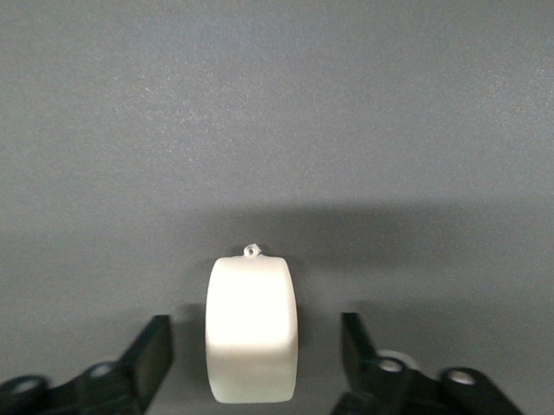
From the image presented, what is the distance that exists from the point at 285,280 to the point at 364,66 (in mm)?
100

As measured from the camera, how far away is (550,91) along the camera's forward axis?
160mm

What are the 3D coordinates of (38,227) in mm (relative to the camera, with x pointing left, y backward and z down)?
(110, -165, 9)

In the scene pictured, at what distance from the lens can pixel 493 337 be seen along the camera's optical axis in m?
0.172

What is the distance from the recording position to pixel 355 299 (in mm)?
170

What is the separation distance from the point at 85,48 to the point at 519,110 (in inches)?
7.74

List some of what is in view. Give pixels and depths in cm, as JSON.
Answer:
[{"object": "bun", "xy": [252, 327], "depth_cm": 13.3}]

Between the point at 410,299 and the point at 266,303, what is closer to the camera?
the point at 266,303

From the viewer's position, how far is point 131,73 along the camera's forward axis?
6.23 inches

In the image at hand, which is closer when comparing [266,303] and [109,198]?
[266,303]

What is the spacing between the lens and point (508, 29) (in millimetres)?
158

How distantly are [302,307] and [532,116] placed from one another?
0.138 meters

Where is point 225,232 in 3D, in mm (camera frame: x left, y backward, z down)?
(24, -166, 12)

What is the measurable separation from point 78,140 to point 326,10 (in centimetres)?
12.4

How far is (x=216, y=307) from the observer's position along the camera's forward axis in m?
0.136

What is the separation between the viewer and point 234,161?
0.163 metres

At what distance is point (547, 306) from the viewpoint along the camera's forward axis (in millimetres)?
171
